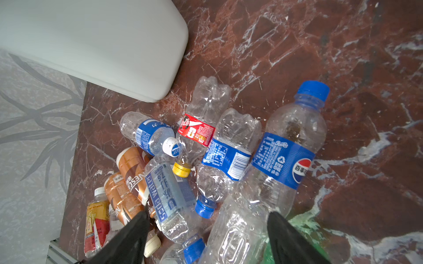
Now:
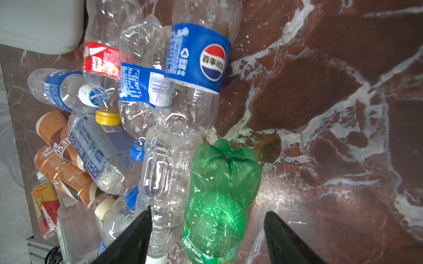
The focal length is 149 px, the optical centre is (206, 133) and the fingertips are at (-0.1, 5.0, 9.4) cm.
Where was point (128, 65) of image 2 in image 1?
[219, 142]
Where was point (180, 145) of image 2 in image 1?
[258, 226]
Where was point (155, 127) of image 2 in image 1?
[238, 202]
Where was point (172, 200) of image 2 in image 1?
out of view
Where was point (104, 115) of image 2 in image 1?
[180, 168]
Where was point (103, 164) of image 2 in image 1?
[174, 213]
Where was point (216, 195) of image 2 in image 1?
out of view
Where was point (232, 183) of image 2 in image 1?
out of view
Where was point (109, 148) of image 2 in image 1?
[180, 199]
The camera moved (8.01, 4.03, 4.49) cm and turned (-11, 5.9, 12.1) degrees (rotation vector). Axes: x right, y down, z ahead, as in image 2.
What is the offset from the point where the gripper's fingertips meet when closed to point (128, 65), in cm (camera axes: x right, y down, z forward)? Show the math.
Match in image 1: (219, 142)
Lens distortion: small
With the camera's turn undone = (219, 142) rotated by (11, -5.9, -12.1) degrees = (202, 112)
Shift in x = 202 - 128 = 74 px
Pixels from centre = 202 - 206 = -4 px
Depth = (focal length × move right - pixels from centre × move ahead) / shift = (149 × 8.01 - (-4) × 4.49) / 74 = (1193.49 - (-17.96)) / 74 = 1211.45 / 74 = 16.4 cm
Right of the camera ≈ -8.6 cm
Down from the camera ≈ -7.0 cm
From the fingertips = (right, down, depth) - fingertips = (-8.6, -7.0, 16.4) - (-0.1, 5.0, 9.4) = (-8.5, -12.0, 7.0) cm
Between the fingers? no
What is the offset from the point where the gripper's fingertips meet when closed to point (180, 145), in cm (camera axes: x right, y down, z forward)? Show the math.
Match in image 1: (258, 226)
Lens distortion: small
With the camera's turn undone = (258, 226) rotated by (11, -5.9, -12.1) degrees = (251, 178)
Shift in x = 251 - 180 = 71 px
Pixels from centre = 251 - 206 = 45 px
Depth = (focal length × move right - pixels from centre × move ahead) / shift = (149 × 8.01 - 45 × 4.49) / 71 = (1193.49 - 202.05) / 71 = 991.44 / 71 = 14.0 cm
Right of the camera = (x - centre x) × depth / focal length = (180 - 206) × 14.0 / 149 = -2.4 cm
Down from the camera = (y - centre y) × depth / focal length = (145 - 133) × 14.0 / 149 = 1.1 cm
From the fingertips = (right, down, depth) - fingertips = (-2.4, 1.1, 14.0) - (-0.1, 5.0, 9.4) = (-2.3, -3.9, 4.6) cm
Between the fingers? no
